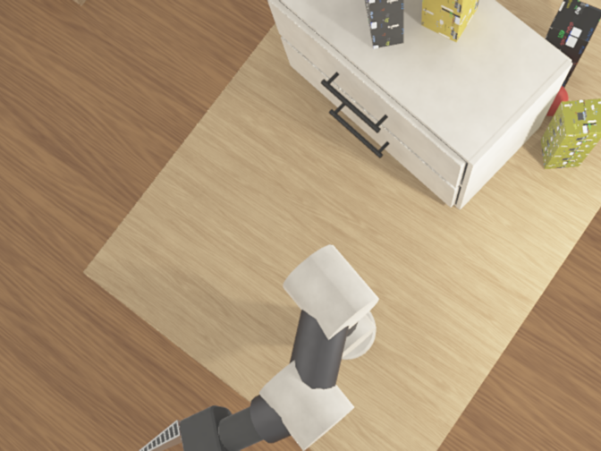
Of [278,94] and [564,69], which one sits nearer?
[564,69]

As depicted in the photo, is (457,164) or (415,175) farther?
(415,175)

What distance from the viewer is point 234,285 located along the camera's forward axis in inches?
57.03

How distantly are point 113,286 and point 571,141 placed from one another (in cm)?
94.7

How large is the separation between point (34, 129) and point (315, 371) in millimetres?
1976

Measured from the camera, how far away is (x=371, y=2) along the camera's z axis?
1.06m

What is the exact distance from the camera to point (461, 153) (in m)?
1.14

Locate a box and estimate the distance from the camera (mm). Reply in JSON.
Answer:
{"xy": [572, 133], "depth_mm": 1218}

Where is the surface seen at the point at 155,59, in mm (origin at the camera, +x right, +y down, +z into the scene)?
(-519, -594, 2556)

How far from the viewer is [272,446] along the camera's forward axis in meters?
2.20

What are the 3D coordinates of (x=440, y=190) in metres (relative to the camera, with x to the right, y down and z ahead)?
(0.272, -0.069, 1.364)

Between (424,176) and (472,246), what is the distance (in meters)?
0.17

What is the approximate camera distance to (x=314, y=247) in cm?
144.3

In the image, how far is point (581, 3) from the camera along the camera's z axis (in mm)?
1264

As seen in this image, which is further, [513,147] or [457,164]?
[513,147]

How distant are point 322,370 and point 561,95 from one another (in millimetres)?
801

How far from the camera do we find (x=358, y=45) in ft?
3.96

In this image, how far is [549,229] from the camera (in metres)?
1.38
